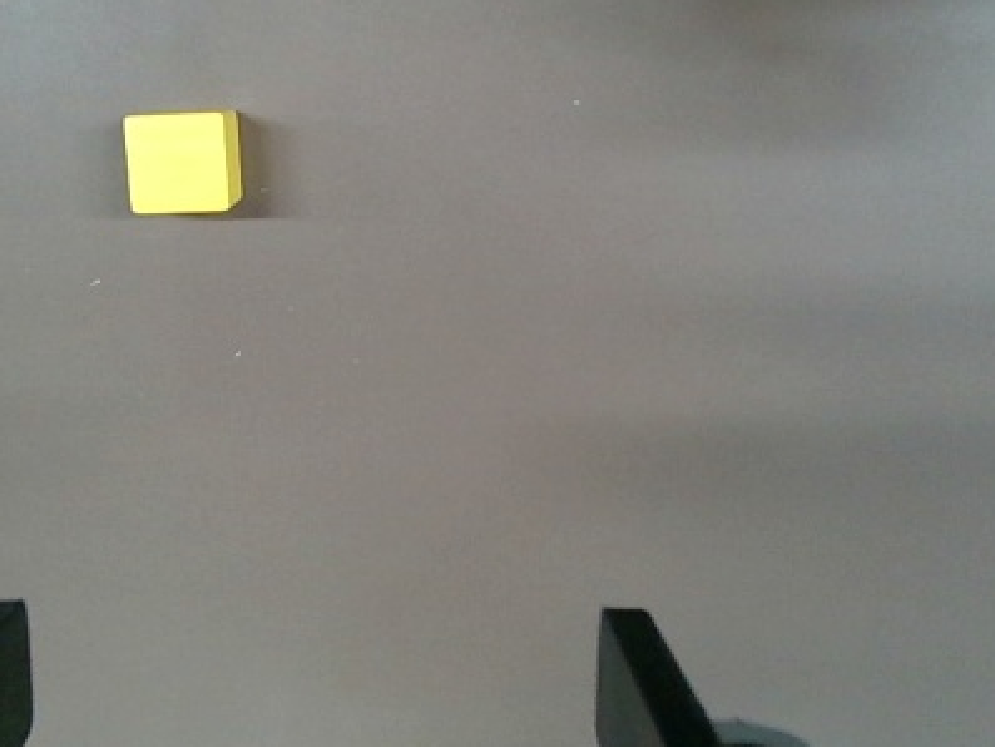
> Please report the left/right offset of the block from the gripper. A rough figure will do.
Left: 88 millimetres
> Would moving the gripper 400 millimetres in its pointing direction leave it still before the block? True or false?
False
